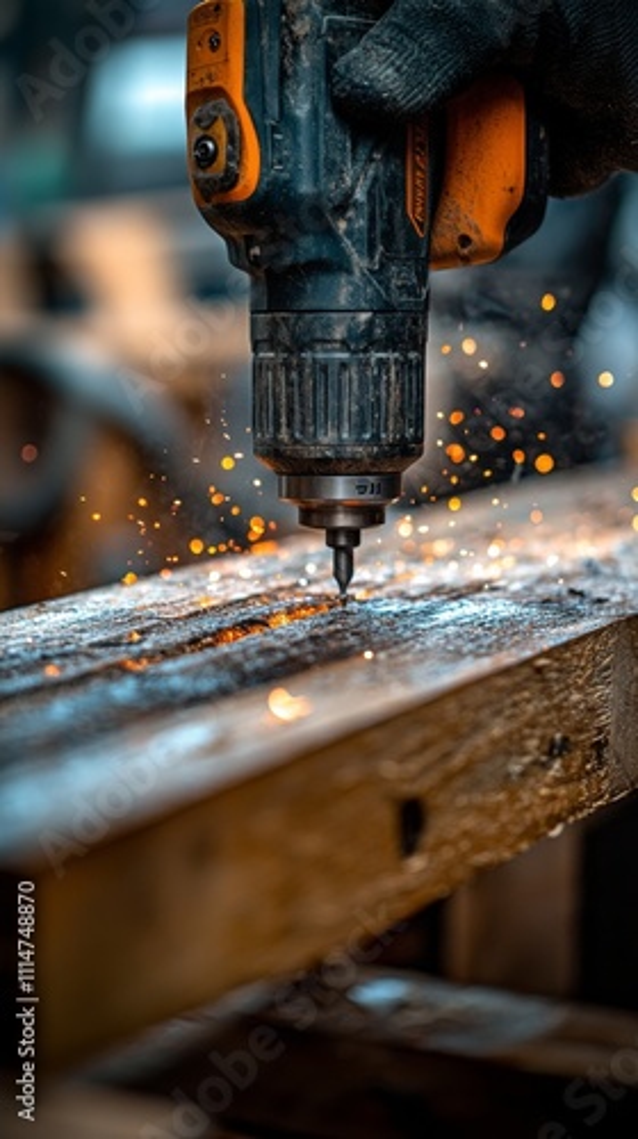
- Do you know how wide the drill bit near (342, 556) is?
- Around 0.2 in
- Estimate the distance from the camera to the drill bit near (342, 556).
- Around 26.4 in
